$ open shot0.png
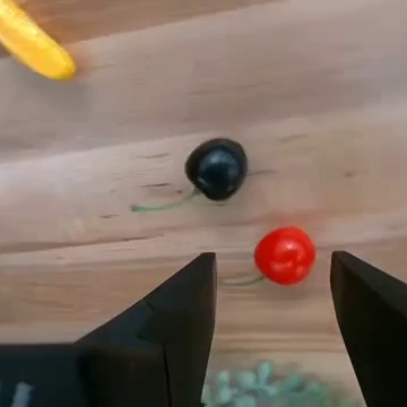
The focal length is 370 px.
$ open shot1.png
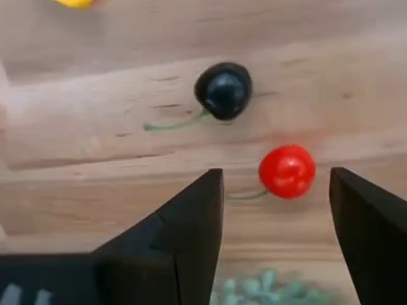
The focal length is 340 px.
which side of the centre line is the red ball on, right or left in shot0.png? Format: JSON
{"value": "right"}
